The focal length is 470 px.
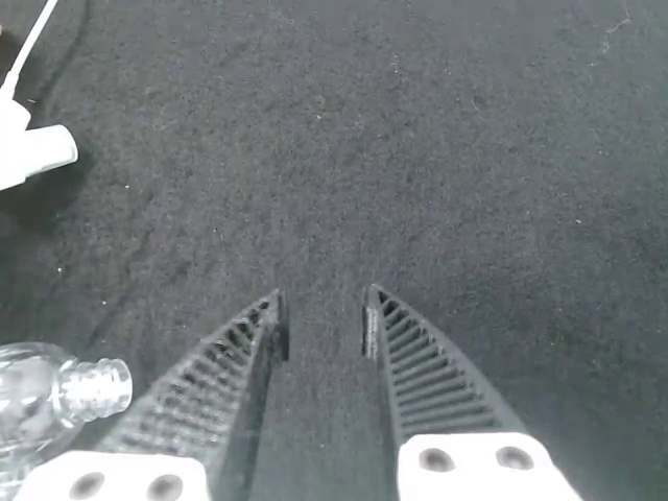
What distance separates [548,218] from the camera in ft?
0.661

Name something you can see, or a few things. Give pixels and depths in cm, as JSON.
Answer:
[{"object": "black table", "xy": [470, 157], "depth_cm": 21.3}]

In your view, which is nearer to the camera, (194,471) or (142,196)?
(194,471)

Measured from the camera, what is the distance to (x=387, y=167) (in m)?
0.213

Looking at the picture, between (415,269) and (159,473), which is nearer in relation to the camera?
(159,473)

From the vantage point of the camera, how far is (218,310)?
193 mm

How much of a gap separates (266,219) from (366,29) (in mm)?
115

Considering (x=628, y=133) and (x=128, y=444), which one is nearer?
(x=128, y=444)

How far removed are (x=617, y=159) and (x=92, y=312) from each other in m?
0.235

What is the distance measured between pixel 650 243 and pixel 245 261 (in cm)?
16.9

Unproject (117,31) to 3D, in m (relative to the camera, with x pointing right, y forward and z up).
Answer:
(-0.118, 0.247, 0.115)

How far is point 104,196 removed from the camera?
213 mm

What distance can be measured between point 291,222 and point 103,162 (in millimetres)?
95

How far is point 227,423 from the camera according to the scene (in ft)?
0.306

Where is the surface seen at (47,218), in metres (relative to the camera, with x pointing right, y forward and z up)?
(-0.132, 0.211, 0.014)

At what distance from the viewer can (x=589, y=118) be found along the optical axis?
218 millimetres

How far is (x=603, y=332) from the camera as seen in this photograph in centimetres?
18.4

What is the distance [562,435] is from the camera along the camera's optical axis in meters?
0.171
